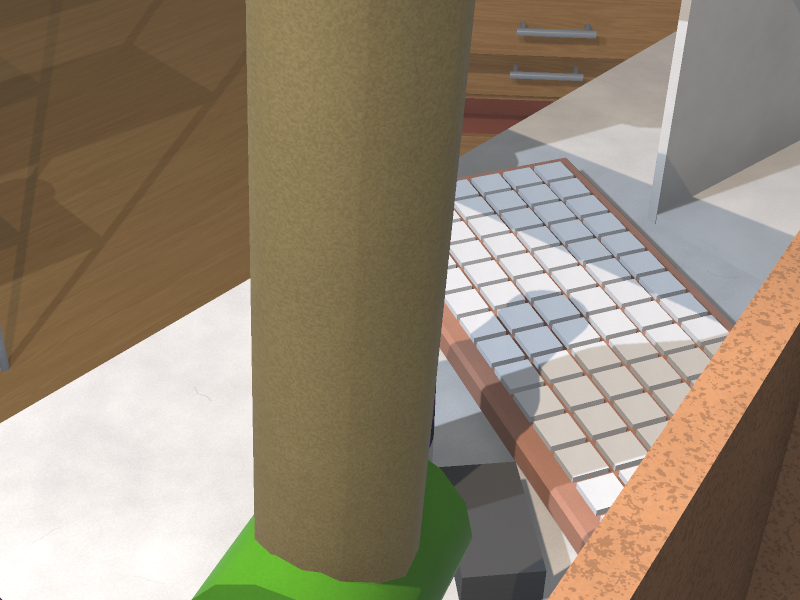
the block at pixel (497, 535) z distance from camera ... 18.1 inches
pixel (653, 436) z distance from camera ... 19.8 inches
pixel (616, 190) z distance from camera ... 27.3 inches
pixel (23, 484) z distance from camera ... 19.7 inches
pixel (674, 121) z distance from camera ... 24.8 inches
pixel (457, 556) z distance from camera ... 13.2 inches
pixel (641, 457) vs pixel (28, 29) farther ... pixel (28, 29)
